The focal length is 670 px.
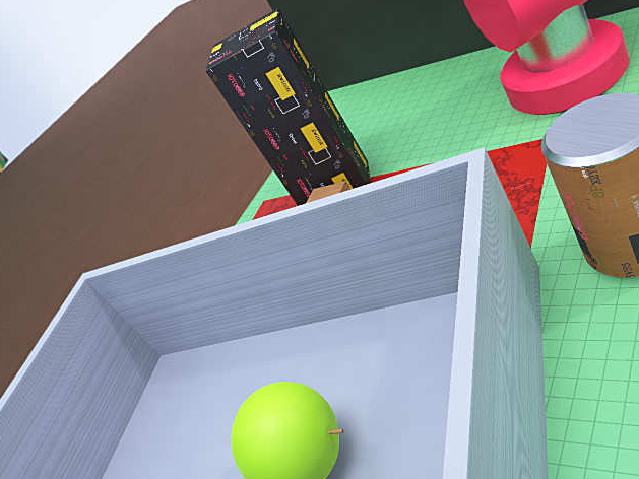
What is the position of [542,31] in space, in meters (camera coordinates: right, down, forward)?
(0.210, -0.196, 0.631)

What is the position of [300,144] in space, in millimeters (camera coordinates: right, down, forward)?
(-20, -97, 686)

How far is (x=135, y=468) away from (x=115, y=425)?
0.183 feet

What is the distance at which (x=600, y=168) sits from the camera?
40.9 centimetres

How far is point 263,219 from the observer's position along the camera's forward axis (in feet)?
1.774

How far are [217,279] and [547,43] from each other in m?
0.381

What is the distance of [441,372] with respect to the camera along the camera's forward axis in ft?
1.598

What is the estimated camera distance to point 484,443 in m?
0.310

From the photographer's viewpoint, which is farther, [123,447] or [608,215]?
[123,447]

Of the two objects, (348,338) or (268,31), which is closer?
(348,338)

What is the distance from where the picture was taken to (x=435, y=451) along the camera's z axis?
441mm

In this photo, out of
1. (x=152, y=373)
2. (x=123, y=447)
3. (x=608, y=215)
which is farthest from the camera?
(x=152, y=373)

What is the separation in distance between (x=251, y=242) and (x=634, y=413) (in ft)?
1.001

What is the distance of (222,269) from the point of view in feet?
1.908

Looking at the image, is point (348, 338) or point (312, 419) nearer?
point (312, 419)

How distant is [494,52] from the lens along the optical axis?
32.44 inches

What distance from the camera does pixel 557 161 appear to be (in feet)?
1.404

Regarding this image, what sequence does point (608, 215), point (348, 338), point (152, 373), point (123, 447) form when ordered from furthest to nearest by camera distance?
point (152, 373) → point (123, 447) → point (348, 338) → point (608, 215)

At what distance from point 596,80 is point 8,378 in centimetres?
233.8

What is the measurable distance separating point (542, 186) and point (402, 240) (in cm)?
15.9

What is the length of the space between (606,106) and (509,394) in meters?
0.206

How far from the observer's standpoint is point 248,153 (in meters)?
2.819

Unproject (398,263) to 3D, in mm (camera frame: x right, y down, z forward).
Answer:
(63, 19, 533)
